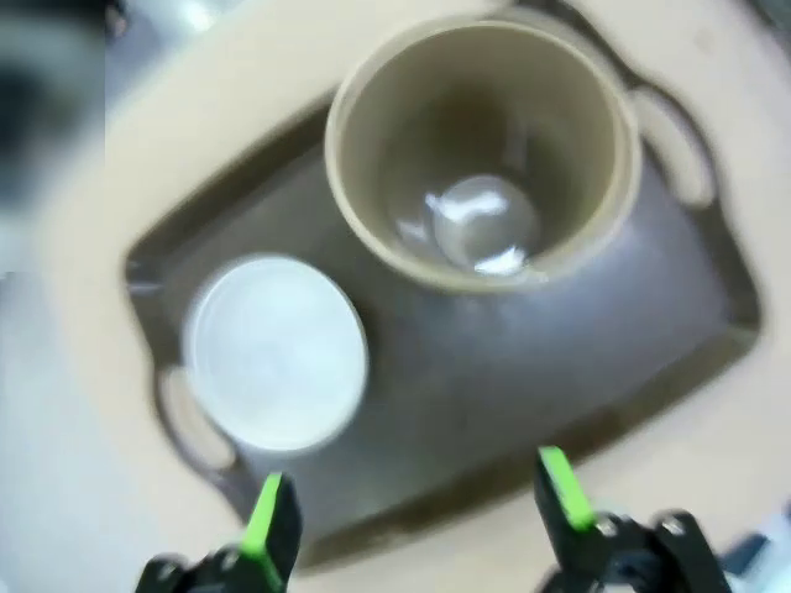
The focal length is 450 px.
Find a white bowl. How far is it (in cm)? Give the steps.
Position in the image: (274, 352)
Endpoints: (211, 289), (346, 424)
Size in pixels = √((346 - 211)² + (424 - 289)²) = 191 px
Real size ≈ 13.0 cm
Distance from the camera = focal length · real size / size in pixels = 450 · 13.0 / 191 = 30.6 cm
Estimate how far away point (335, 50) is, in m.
0.289
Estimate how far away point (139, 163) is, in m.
0.310
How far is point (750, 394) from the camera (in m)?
0.262
